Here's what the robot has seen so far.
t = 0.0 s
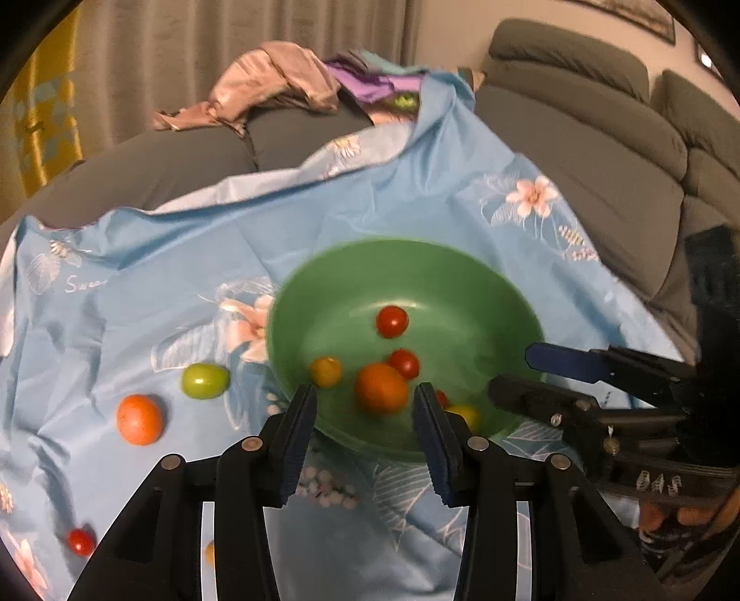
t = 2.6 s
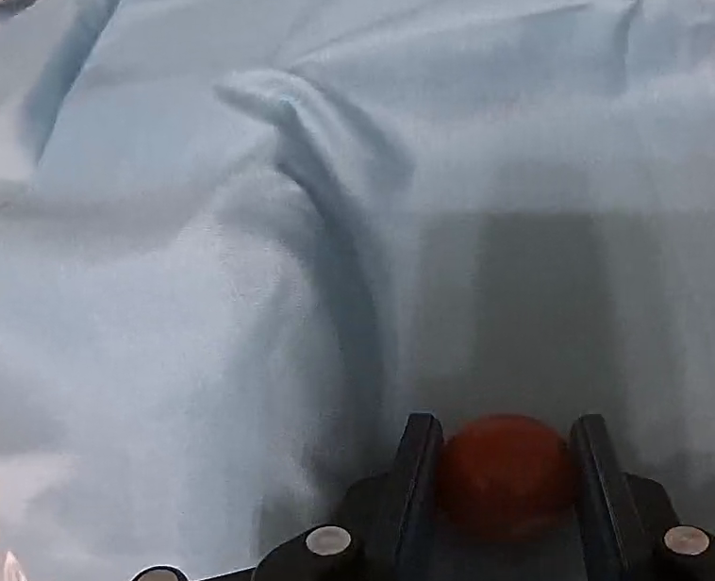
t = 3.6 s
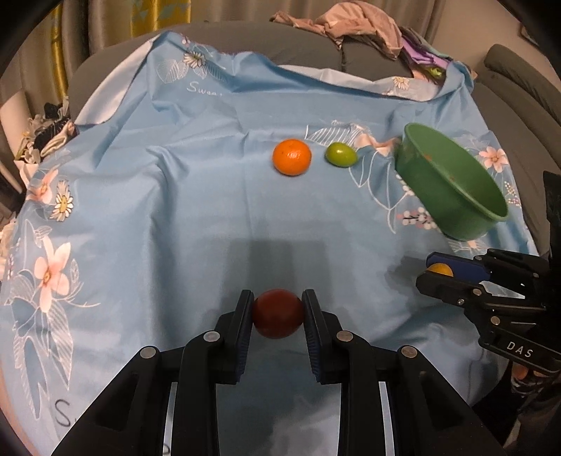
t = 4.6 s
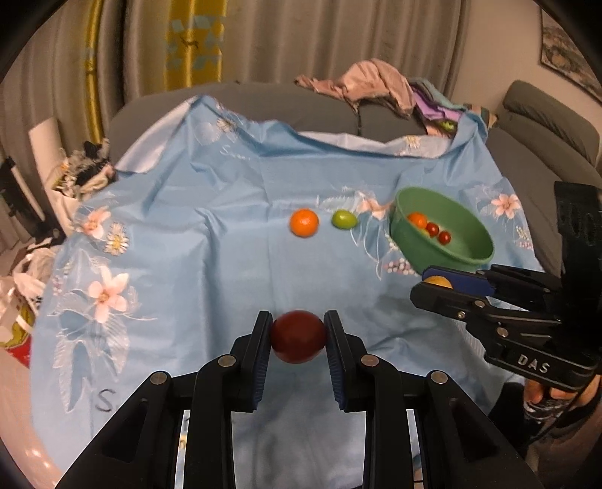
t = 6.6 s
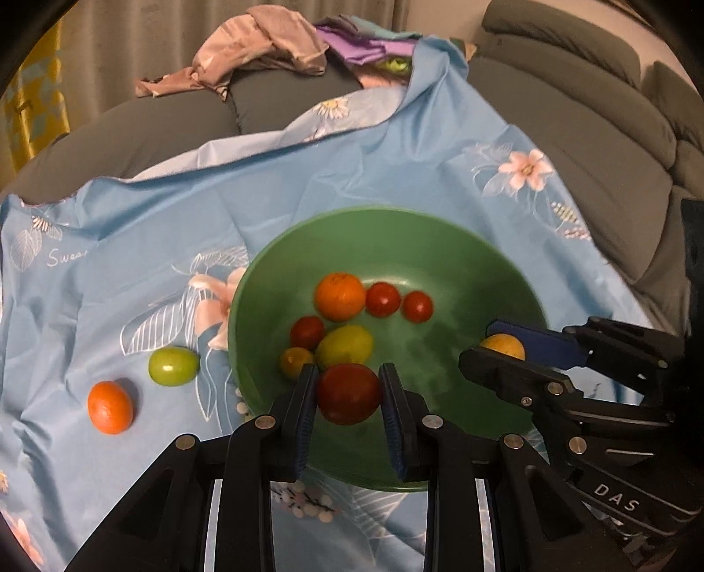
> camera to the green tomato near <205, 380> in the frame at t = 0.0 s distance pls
Close to 8.2 in.
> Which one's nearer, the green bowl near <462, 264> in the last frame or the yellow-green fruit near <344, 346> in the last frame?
The yellow-green fruit is in front.
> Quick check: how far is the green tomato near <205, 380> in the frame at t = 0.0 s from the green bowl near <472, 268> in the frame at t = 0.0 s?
About 10.3 in, straight-line.
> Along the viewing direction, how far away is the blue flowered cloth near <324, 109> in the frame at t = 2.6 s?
I'd estimate 6.2 in.
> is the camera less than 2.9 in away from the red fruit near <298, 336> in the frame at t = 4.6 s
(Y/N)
N.
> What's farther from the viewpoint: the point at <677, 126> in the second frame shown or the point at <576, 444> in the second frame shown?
My answer is the point at <677, 126> in the second frame shown.
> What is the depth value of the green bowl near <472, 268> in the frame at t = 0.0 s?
The camera is 10.1 in from the green bowl near <472, 268> in the frame at t = 0.0 s.
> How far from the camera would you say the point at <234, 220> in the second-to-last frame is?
Somewhere near 14.6 in.
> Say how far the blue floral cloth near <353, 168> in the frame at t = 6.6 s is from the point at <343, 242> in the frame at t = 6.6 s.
My estimate is 8.4 in.
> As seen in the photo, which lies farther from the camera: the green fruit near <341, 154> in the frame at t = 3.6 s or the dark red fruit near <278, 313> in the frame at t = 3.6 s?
The green fruit, I'd say.
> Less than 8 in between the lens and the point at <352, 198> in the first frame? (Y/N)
N.
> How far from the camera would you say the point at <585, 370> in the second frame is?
Somewhere near 5.0 in.
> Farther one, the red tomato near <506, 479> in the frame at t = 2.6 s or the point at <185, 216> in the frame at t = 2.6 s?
The point at <185, 216> in the frame at t = 2.6 s is more distant.
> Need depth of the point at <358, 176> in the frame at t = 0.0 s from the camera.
It's roughly 19.3 in from the lens.
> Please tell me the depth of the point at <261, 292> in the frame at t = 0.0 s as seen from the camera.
It's about 11.6 in away.
